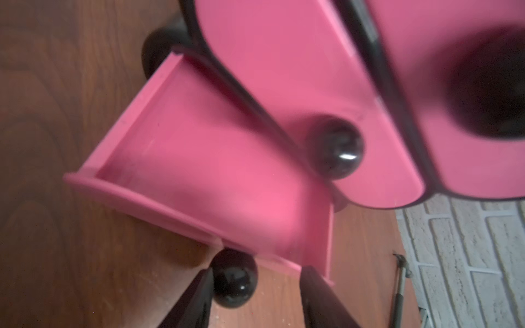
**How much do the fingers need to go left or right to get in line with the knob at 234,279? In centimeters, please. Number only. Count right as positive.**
-1.2

